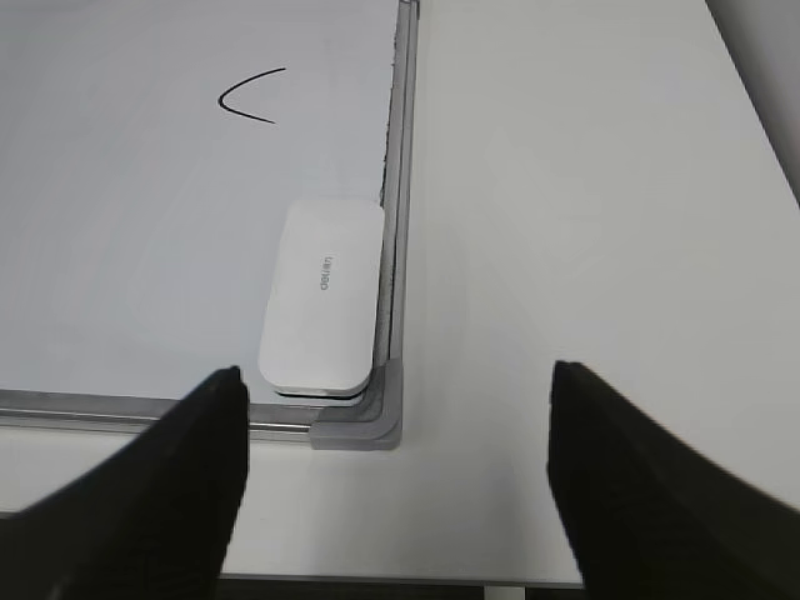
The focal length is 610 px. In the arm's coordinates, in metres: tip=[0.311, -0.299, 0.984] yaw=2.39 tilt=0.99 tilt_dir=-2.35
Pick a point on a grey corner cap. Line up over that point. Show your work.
Grey corner cap: at (363, 420)
Spot straight below the gripper: (374, 559)
Error right in the image ≈ -0.006 m
Error up in the image ≈ 0.064 m
Image right, in the arm's axes = (cos(yaw), sin(yaw)) = (cos(2.39), sin(2.39)) = (-0.731, 0.683)
Image up, in the arm's axes = (-sin(yaw), cos(yaw)) = (-0.683, -0.731)
Move = error right · image right + error up · image up = -0.006 · (-0.731, 0.683) + 0.064 · (-0.683, -0.731) = (-0.039, -0.051) m
Target = tip + move = (0.311, -0.299) + (-0.039, -0.051) = (0.272, -0.350) m
Distance to move = √((-0.039)² + (-0.051)²) = 0.064 m
Lined up to begin with (within 0.02 m)? 0.064 ≥ 0.02, so no
